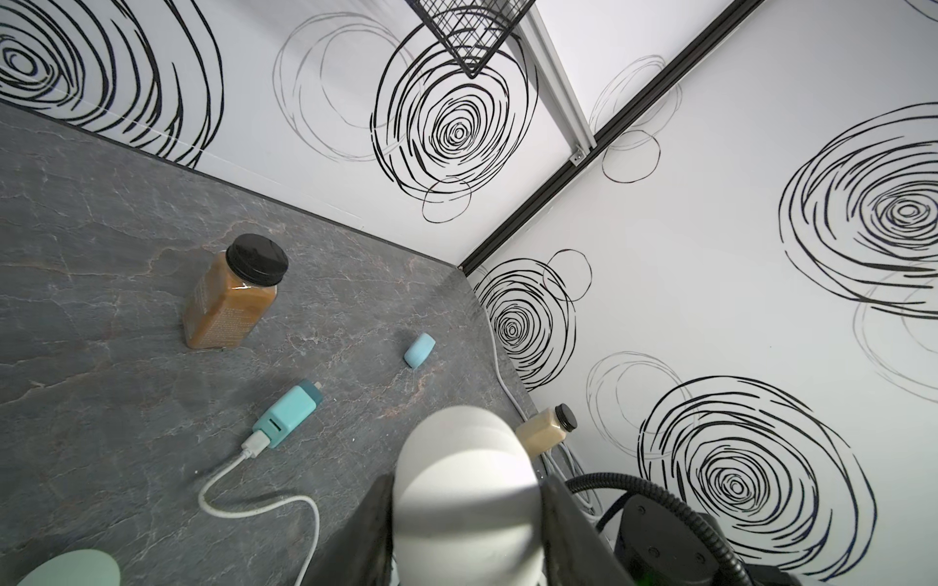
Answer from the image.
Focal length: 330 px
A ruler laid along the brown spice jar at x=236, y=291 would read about 0.11 m.
